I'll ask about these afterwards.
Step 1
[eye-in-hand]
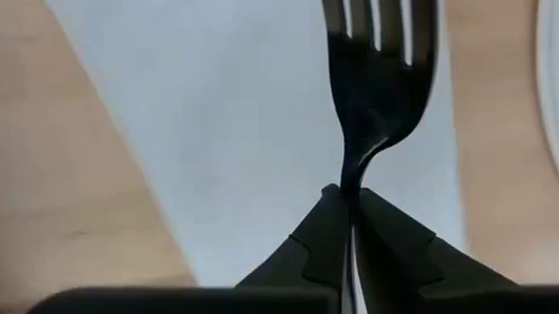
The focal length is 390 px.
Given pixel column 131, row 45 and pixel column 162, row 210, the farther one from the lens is pixel column 162, row 210.
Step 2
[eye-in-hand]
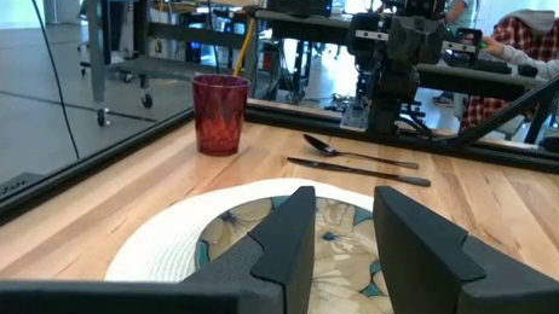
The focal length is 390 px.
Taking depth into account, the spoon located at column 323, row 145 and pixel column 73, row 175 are 37.8 cm apart.
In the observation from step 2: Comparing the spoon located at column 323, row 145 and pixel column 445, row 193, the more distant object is the spoon located at column 323, row 145.
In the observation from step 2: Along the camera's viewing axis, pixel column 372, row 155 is 68.3 cm out.
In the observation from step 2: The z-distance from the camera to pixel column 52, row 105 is 322.8 cm.
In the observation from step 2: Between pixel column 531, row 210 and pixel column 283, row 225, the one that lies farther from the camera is pixel column 531, row 210.
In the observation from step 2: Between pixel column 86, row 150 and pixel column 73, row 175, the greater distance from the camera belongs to pixel column 86, row 150.
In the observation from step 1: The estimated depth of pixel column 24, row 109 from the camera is 14.3 cm.
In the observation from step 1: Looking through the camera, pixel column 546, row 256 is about 19.0 cm away.
